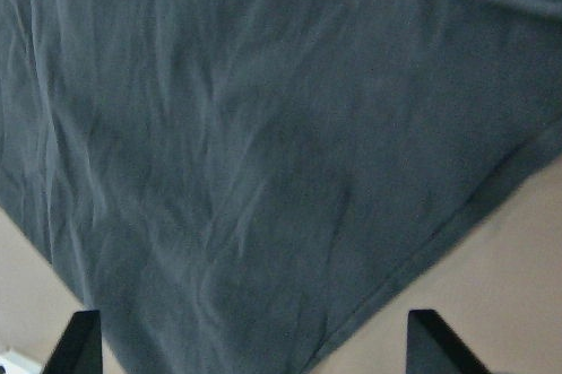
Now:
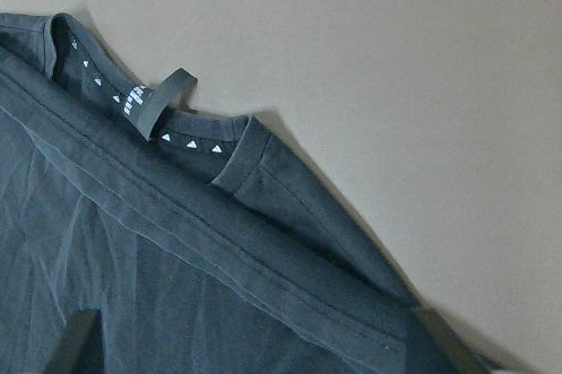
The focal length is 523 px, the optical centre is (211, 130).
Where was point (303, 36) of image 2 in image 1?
out of view
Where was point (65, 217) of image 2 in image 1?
out of view
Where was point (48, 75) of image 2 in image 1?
out of view
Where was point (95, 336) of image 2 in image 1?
on the gripper
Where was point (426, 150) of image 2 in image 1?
out of view
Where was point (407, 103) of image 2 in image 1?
out of view
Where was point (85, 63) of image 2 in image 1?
out of view
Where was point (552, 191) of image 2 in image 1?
out of view
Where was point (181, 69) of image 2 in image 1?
out of view
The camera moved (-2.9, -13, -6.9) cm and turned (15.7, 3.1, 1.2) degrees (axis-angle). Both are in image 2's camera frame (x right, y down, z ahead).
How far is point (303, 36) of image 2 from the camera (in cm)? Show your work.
In image 1: out of view, so can't triangulate
Depth ≈ 30.2 cm
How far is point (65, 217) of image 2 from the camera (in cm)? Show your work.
In image 1: out of view, so can't triangulate
Depth ≈ 39.9 cm
